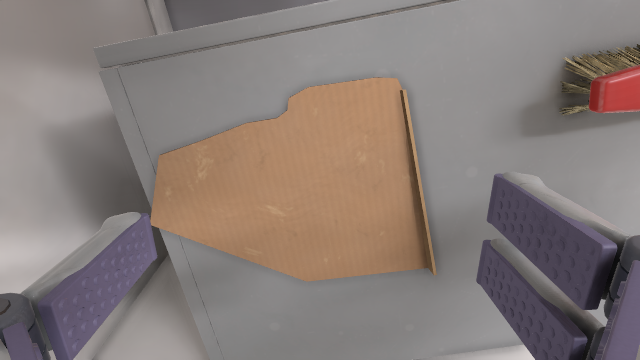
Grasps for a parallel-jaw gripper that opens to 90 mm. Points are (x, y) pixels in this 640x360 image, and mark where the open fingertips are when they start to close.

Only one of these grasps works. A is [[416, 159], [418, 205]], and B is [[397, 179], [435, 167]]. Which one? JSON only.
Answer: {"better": "B", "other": "too_narrow"}

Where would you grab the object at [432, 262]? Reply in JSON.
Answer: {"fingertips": [[405, 191], [432, 185]]}

